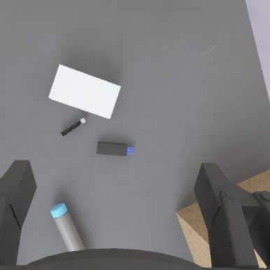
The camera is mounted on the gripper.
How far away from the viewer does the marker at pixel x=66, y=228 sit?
8.8 inches
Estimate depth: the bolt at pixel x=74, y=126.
9.1 inches
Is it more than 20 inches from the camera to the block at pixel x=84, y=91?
No
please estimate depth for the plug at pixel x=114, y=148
9.4 inches
